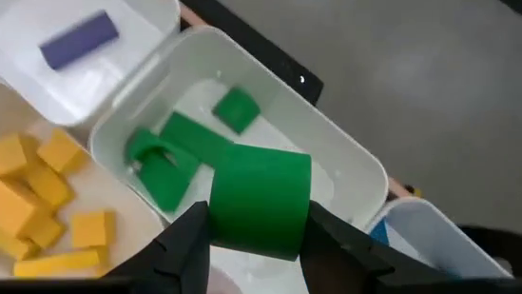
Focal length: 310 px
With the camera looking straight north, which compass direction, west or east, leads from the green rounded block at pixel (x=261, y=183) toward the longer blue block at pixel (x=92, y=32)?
west
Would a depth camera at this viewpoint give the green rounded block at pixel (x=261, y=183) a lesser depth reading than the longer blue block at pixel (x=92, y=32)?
yes
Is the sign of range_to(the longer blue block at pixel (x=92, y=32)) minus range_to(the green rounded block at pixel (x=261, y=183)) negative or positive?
positive
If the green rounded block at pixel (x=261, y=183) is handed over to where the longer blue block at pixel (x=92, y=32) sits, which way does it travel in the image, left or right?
left
